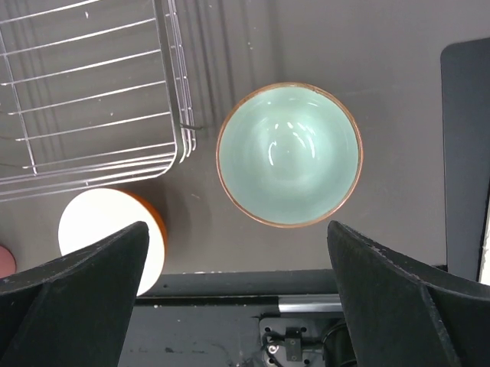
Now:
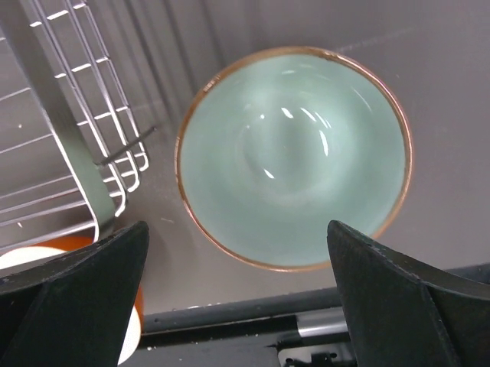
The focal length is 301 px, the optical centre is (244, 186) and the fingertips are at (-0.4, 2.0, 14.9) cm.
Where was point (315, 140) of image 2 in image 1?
[305, 147]
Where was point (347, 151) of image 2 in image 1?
[324, 155]
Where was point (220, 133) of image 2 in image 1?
[246, 132]
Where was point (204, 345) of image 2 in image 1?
[200, 309]
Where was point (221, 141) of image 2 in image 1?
[245, 137]
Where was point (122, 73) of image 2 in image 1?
[191, 88]
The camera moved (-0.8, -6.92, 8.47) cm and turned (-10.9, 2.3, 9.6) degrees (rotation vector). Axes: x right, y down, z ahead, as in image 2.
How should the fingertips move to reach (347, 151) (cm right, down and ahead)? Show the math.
Match in image 1: (324, 155)
Lens distortion: small
With the camera's turn undone = (324, 155) rotated by (10.9, -2.3, -9.6) degrees = (303, 84)
Parallax in y = 84 - 151 = -67 px
Pixels from centre = 84 - 186 = -102 px
Depth = (focal length * move down - pixels from centre * move ahead) / parallax = (301 * (-6.92) - (-102) * 8.47) / (-67) = (-2082.92 - (-863.94)) / (-67) = -1218.98 / (-67) = 18.2 cm
Right of the camera = (x - centre x) * depth / focal length = (347 - 244) * 18.2 / 301 = 6.2 cm
Down from the camera = (y - centre y) * depth / focal length = (151 - 186) * 18.2 / 301 = -2.1 cm
Offset = (right, down, depth) - fingertips = (6.2, -2.1, 18.2) - (-0.4, 2.0, 14.9) = (6.6, -4.1, 3.3) cm
Between the fingers? no
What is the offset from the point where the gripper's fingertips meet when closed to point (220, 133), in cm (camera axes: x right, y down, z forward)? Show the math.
Match in image 1: (246, 132)
Lens distortion: small
With the camera's turn undone = (246, 132) rotated by (10.9, -2.3, -9.6) degrees = (219, 72)
Parallax in y = 72 - 133 = -61 px
Pixels from centre = 72 - 186 = -114 px
Depth = (focal length * move down - pixels from centre * move ahead) / parallax = (301 * (-6.92) - (-114) * 8.47) / (-61) = (-2082.92 - (-965.58)) / (-61) = -1117.34 / (-61) = 18.3 cm
Right of the camera = (x - centre x) * depth / focal length = (220 - 244) * 18.3 / 301 = -1.5 cm
Down from the camera = (y - centre y) * depth / focal length = (133 - 186) * 18.3 / 301 = -3.2 cm
Offset = (right, down, depth) - fingertips = (-1.5, -3.2, 18.3) - (-0.4, 2.0, 14.9) = (-1.1, -5.2, 3.4) cm
Between the fingers? no
